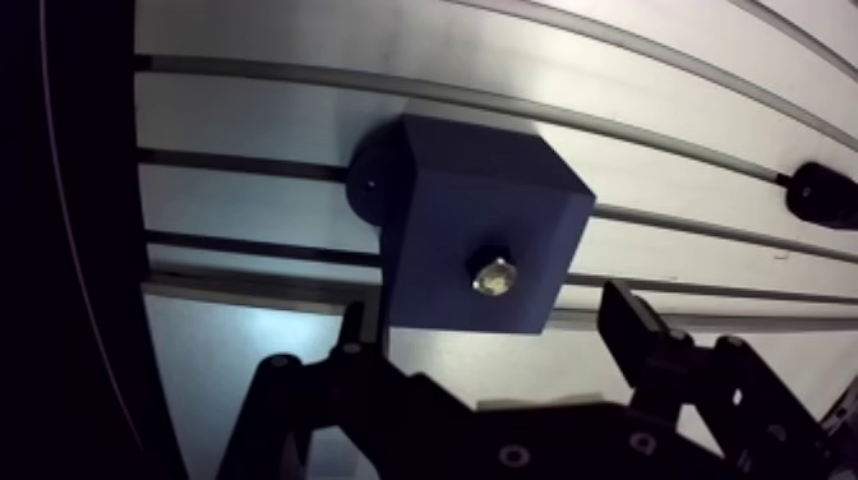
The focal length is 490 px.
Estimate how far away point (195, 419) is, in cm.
32.0
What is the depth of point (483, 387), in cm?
33.0
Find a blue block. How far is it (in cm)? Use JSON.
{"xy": [442, 204], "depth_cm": 18.3}
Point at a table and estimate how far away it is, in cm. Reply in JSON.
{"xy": [255, 59], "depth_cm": 20.9}
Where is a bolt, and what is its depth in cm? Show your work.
Pixel: (493, 275)
Opposite edges: (484, 294), (506, 261)
Apparent span = √((506 - 484)² + (294 - 261)²) = 40 px
Real span ≈ 1.6 cm
Depth = focal length · real span / apparent span = 490 · 1.6 / 40 = 19.6 cm
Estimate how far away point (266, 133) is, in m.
0.23
